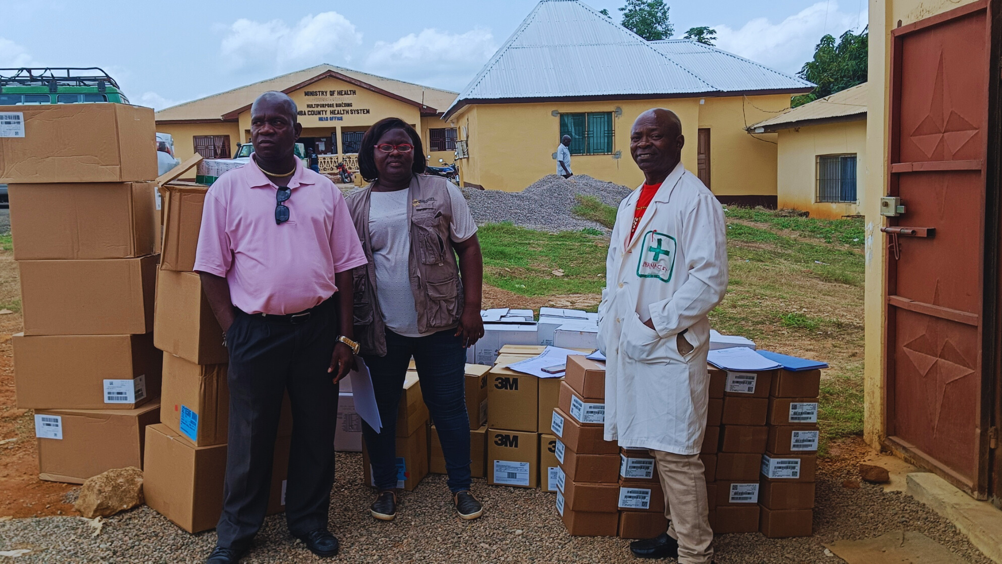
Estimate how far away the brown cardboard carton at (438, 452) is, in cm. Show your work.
Endpoints: (429, 451), (485, 451)
True size ≈ 30.5 cm
Size in the image = 485 - 429 = 56 px
Focal length ≈ 770 px
Distance from the camera = focal length × true size / size in the image = 770 × 30.5 / 56 = 419.4 cm
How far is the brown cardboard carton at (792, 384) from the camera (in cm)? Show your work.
Endpoints: (771, 383), (819, 383)
True size ≈ 21.6 cm
Size in the image = 819 - 771 = 48 px
Distance from the camera = focal length × true size / size in the image = 770 × 21.6 / 48 = 346.5 cm
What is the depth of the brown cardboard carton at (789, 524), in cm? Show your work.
Endpoints: (759, 521), (812, 524)
True size ≈ 23.9 cm
Size in the image = √((812 - 759)² + (524 - 521)²) = 53 px
Distance from the camera = focal length × true size / size in the image = 770 × 23.9 / 53 = 347.2 cm
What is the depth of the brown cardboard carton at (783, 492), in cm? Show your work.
Endpoints: (758, 493), (814, 497)
True size ≈ 25.4 cm
Size in the image = √((814 - 758)² + (497 - 493)²) = 56 px
Distance from the camera = focal length × true size / size in the image = 770 × 25.4 / 56 = 349.2 cm
